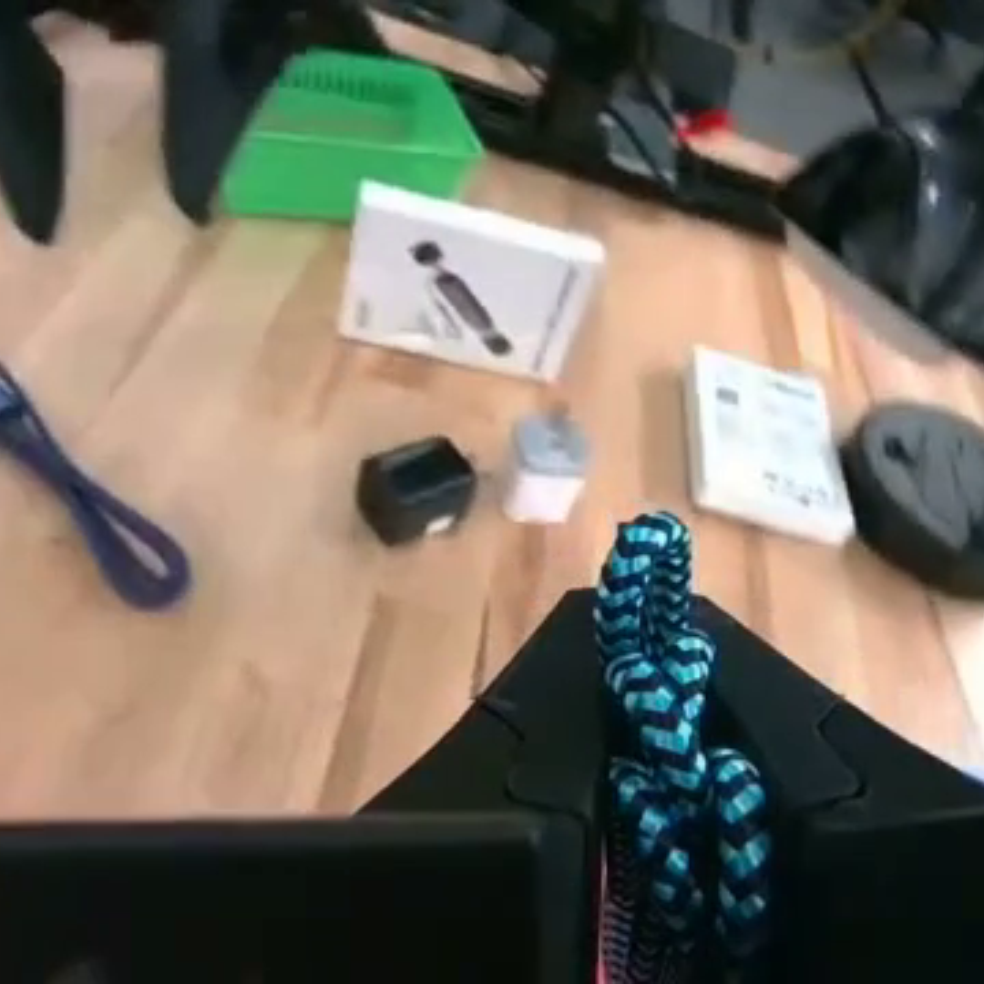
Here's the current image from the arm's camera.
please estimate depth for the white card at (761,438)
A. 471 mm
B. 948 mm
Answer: A
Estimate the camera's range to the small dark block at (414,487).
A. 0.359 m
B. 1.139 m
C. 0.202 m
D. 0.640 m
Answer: A
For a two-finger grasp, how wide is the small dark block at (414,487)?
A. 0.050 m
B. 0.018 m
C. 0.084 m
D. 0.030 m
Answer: A
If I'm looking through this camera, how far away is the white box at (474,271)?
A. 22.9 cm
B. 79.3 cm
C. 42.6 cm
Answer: C
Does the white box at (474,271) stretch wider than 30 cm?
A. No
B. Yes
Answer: A
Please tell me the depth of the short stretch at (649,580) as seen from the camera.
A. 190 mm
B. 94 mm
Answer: B
